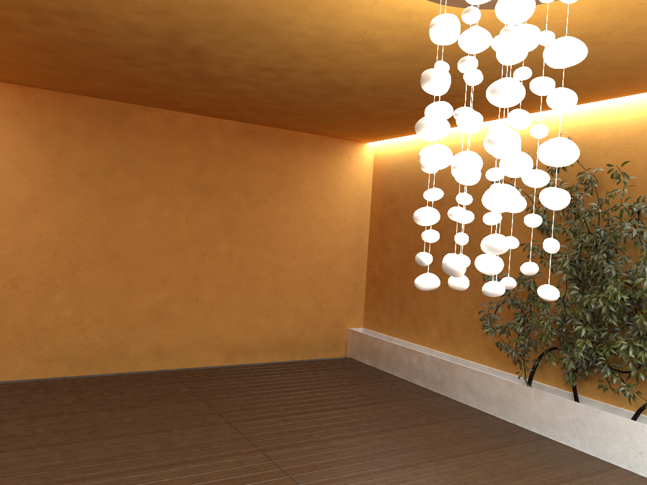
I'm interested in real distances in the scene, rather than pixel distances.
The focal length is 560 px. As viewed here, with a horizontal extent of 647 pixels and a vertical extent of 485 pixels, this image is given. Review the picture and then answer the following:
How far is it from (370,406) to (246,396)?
1256mm

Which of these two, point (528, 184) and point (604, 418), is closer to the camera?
point (528, 184)

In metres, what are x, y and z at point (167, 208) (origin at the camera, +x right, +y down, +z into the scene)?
(-1.80, -0.40, 6.45)

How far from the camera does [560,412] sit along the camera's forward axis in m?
4.90

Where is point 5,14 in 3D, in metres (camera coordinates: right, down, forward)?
(-2.08, -1.49, 3.66)

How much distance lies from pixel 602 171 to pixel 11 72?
5425 mm

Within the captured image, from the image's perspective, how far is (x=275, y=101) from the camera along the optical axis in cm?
564

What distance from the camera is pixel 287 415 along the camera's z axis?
5.14 metres

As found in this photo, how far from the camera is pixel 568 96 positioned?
2.19 m

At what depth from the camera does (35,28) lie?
389cm

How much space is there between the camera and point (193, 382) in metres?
6.04

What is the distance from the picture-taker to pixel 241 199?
6.92 meters

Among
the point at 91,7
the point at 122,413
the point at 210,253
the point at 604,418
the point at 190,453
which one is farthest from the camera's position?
the point at 210,253

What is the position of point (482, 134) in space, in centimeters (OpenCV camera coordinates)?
(175, -119, 617)

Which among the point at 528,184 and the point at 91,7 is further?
the point at 91,7

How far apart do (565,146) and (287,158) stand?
17.3 ft

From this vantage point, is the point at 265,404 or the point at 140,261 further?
the point at 140,261

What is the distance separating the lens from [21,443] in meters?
4.15

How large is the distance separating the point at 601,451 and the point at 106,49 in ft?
16.6

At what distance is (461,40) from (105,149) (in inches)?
179

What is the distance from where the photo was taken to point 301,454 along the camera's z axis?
428cm

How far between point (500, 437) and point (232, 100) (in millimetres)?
4100

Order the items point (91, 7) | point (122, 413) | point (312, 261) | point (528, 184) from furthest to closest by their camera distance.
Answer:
point (312, 261), point (122, 413), point (91, 7), point (528, 184)
